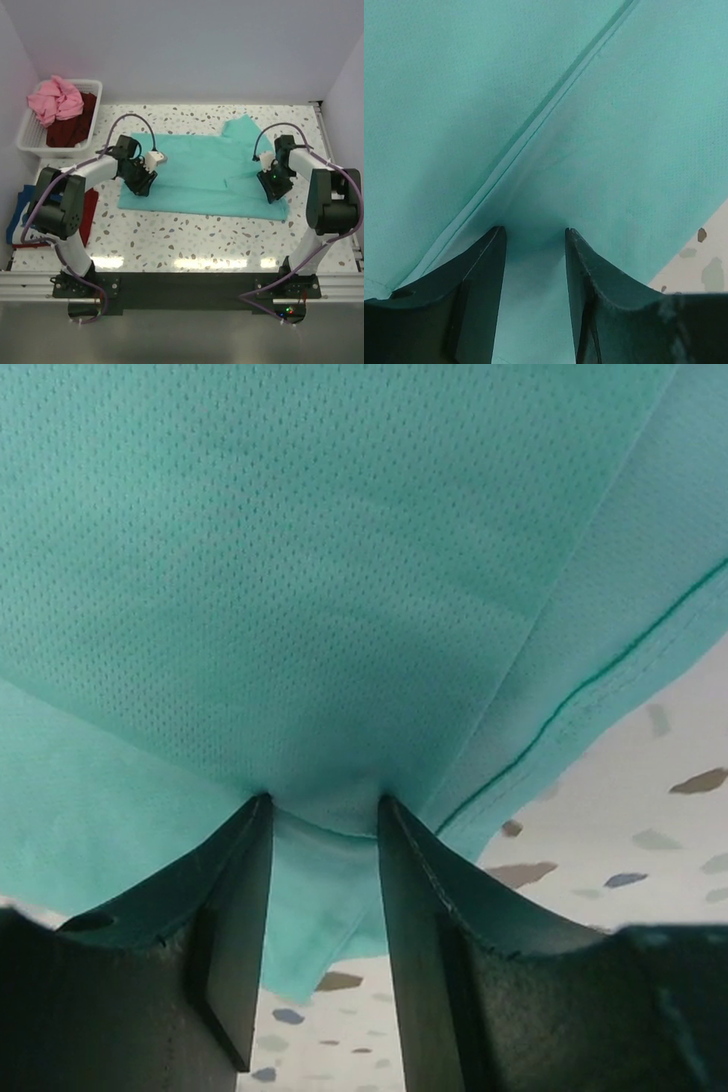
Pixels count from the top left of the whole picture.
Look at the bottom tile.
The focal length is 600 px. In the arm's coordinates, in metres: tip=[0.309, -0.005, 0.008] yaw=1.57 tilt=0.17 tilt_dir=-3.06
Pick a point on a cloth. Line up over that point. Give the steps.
Cloth: at (287, 546)
Spot straight below the gripper: (323, 808)
Error right in the image ≈ -0.006 m
Error up in the image ≈ 0.068 m
Image right, in the arm's axes = (cos(yaw), sin(yaw)) = (cos(1.57), sin(1.57)) = (0.001, 1.000)
Image up, in the arm's axes = (-sin(yaw), cos(yaw)) = (-1.000, 0.001)
Move = error right · image right + error up · image up = -0.006 · (0.001, 1.000) + 0.068 · (-1.000, 0.001) = (-0.068, -0.006) m
Target = tip + move = (0.309, -0.005) + (-0.068, -0.006) = (0.241, -0.011) m
Distance to move = √((-0.068)² + (-0.006)²) = 0.068 m
Lined up before the move (within 0.02 m)? 0.068 ≥ 0.02, so no
